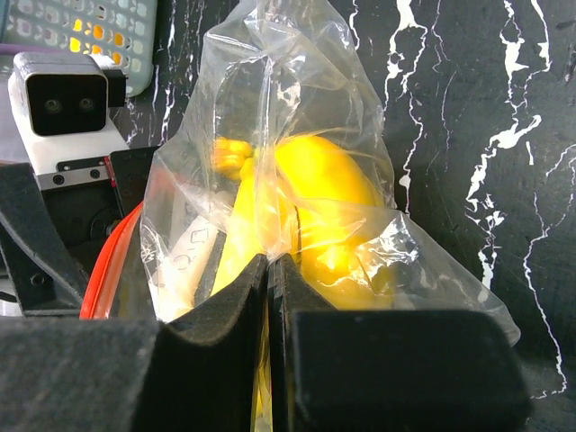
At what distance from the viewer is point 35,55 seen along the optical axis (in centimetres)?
19.6

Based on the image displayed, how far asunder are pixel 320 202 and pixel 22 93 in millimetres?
176

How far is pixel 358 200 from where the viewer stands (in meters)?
0.175

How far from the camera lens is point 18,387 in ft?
0.111

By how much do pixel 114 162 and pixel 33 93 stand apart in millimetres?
54

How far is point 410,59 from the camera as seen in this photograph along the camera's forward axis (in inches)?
8.16

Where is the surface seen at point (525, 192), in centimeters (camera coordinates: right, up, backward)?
(11.1, 1.3, -16.5)

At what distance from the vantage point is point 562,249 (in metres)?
0.155

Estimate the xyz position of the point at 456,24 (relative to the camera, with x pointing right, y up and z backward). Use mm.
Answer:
(91, 105, -189)

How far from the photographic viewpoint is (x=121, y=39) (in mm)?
423

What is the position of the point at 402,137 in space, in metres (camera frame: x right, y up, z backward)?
(0.068, 0.049, -0.211)

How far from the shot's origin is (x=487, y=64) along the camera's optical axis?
0.178 m

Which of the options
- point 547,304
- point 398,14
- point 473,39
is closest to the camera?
point 547,304

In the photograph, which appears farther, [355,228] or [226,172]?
[226,172]

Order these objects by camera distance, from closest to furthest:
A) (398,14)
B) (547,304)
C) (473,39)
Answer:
1. (547,304)
2. (473,39)
3. (398,14)

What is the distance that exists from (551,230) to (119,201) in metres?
0.234

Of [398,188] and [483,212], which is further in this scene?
[398,188]

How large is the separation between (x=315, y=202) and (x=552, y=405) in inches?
5.51

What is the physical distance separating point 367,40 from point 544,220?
150mm

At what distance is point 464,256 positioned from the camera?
184 millimetres

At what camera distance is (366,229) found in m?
0.167

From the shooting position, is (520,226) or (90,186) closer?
(520,226)

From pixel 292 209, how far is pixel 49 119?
0.519 ft
